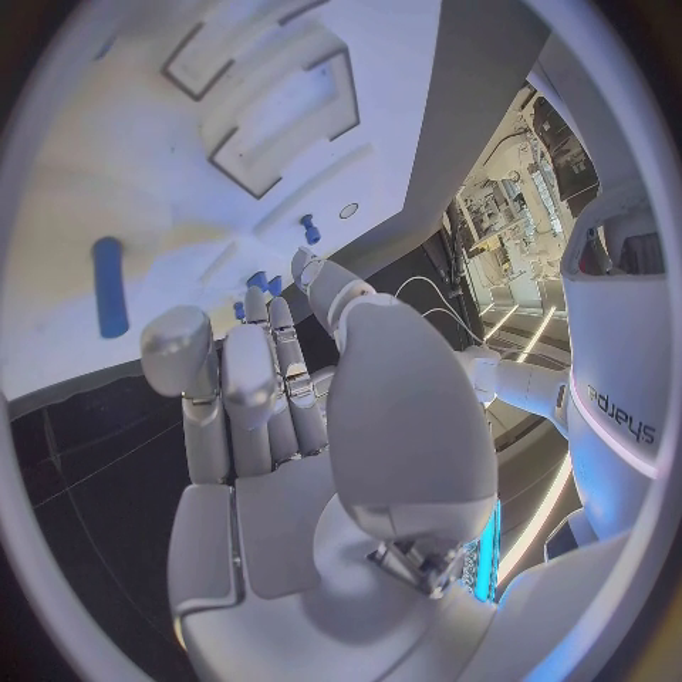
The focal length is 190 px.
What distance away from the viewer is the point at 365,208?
0.207m

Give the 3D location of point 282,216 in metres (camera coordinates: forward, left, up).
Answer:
(0.146, 0.043, 0.084)

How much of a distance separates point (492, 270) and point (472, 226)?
0.931 meters

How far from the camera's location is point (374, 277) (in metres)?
0.709

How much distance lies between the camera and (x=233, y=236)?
13.5 centimetres

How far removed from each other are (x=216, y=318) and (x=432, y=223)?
1.747 feet

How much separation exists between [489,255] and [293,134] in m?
4.019

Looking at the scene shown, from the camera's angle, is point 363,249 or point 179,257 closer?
point 179,257

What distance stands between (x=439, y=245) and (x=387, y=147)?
2.361 ft

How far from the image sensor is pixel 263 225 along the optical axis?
0.143 metres

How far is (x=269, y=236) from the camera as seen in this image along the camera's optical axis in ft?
0.529

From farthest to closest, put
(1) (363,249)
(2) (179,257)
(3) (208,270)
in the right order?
1. (1) (363,249)
2. (3) (208,270)
3. (2) (179,257)

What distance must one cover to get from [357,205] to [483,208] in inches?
162.49

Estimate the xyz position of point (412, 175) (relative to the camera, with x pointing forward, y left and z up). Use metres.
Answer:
(0.186, -0.094, 0.158)

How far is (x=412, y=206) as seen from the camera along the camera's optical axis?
277 mm

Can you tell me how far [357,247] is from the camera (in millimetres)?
339

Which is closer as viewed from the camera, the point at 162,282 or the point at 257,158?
the point at 257,158

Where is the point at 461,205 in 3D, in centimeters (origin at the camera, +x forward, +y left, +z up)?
(238.6, -202.7, 173.5)

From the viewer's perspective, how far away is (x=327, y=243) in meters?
0.244

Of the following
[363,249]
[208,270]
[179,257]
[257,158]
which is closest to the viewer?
[257,158]

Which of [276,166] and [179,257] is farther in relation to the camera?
[179,257]

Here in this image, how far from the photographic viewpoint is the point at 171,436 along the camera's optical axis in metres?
0.615

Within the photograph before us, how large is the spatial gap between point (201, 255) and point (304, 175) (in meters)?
0.095
